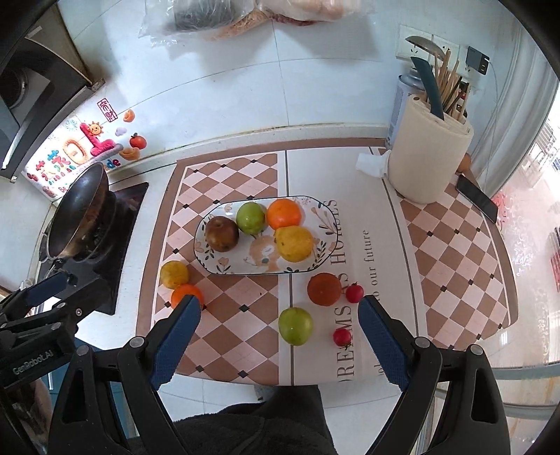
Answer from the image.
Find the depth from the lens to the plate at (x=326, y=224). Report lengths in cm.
40cm
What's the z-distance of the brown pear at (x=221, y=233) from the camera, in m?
0.37m
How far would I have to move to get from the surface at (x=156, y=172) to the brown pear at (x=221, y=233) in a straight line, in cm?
41cm
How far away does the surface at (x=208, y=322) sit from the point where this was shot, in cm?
36cm
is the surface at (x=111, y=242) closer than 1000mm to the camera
yes
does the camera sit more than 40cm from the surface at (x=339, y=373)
no
